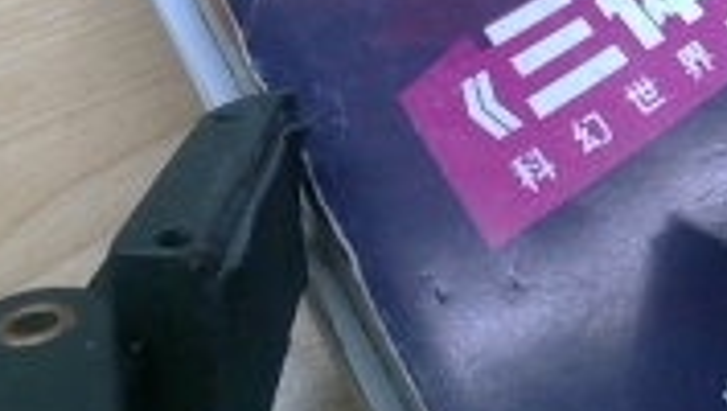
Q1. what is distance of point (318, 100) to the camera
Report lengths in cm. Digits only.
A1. 10.0

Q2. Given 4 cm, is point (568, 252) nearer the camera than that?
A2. no

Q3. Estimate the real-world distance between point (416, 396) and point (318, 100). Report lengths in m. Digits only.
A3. 0.034

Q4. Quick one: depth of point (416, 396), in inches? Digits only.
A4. 3.5

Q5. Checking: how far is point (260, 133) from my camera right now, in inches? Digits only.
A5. 3.5

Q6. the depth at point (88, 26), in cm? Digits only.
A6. 16.0

